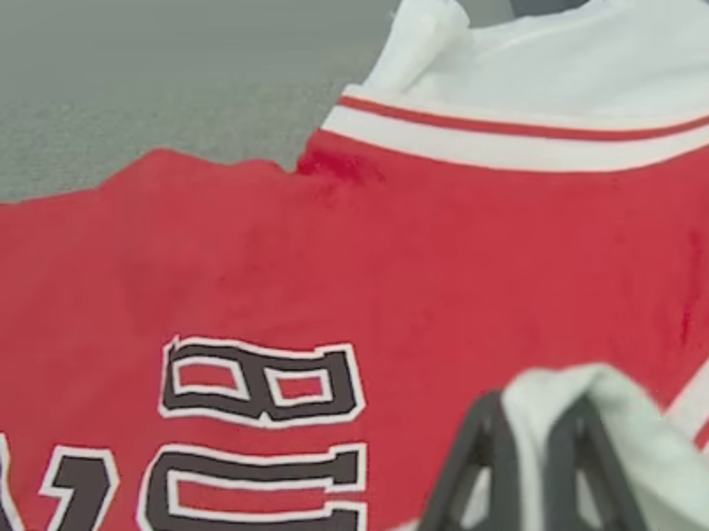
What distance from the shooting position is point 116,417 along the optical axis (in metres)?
0.255

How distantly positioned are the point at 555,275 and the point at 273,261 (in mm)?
85

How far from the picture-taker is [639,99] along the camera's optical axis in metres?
0.247

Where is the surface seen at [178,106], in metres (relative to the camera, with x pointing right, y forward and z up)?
(-0.065, 0.365, 0.060)

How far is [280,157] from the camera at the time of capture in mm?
308

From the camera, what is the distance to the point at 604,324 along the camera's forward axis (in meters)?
0.207

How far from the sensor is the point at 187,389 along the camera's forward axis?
9.78 inches

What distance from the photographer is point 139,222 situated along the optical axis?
29.4cm

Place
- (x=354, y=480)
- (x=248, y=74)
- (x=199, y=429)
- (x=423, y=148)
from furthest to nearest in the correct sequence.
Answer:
(x=248, y=74)
(x=423, y=148)
(x=199, y=429)
(x=354, y=480)

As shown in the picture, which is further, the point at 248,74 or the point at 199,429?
the point at 248,74

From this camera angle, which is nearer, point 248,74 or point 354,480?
point 354,480

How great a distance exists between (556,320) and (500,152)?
61 mm

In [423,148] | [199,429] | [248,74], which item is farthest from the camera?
[248,74]

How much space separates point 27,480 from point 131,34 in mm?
547

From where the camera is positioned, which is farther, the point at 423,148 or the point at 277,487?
the point at 423,148

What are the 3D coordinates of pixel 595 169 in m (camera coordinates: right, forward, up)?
(0.067, 0.237, 0.027)

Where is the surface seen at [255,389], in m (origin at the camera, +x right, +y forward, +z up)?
(-0.026, 0.239, -0.033)

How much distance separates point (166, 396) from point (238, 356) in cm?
2.3

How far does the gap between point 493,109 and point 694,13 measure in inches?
2.96

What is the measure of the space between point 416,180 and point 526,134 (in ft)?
0.115

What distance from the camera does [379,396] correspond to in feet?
0.726

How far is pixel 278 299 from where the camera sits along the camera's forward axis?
256 mm

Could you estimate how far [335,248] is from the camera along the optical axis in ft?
0.852
